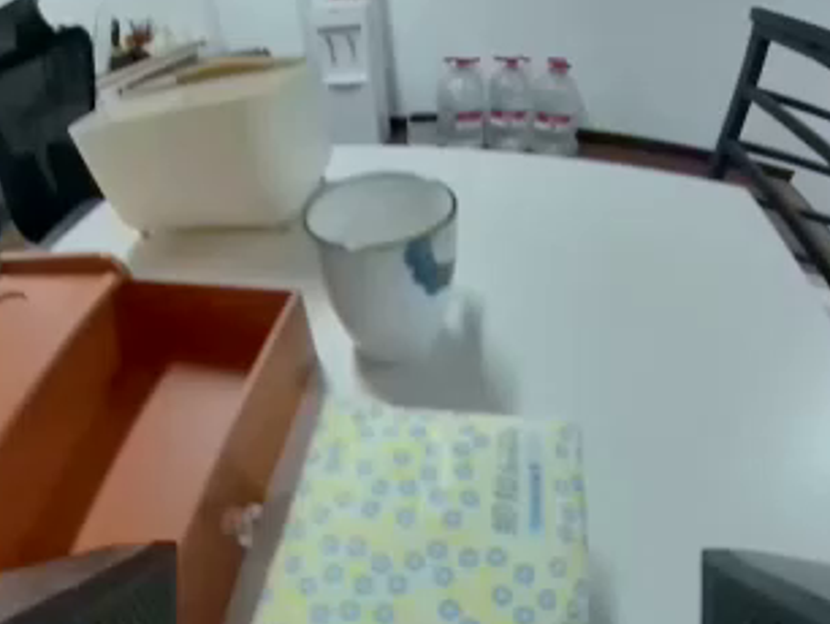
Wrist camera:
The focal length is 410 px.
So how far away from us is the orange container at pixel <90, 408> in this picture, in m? Around 0.209 m.
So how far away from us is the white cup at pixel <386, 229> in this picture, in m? Around 0.244 m.
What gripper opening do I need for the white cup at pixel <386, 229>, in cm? Around 6.2 cm.
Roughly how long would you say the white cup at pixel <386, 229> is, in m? Around 0.108 m.
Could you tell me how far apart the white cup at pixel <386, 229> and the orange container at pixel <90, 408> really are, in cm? Around 21.7 cm.
